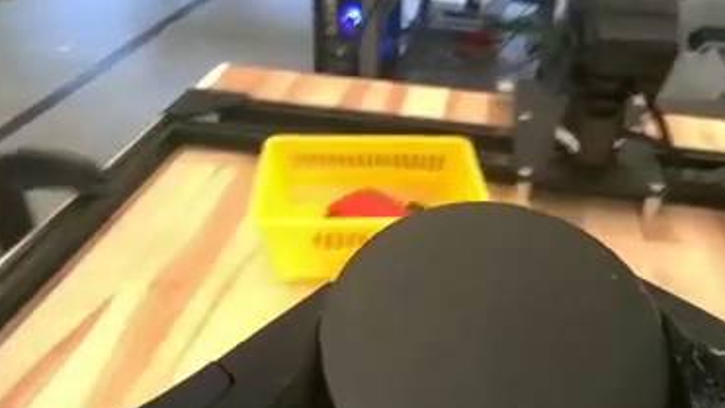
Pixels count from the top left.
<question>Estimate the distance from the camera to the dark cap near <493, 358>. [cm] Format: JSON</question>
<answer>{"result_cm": 7.9}</answer>
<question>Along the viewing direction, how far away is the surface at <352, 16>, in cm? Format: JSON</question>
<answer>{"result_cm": 221.5}</answer>
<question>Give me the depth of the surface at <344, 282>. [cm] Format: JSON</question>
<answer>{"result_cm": 8.7}</answer>
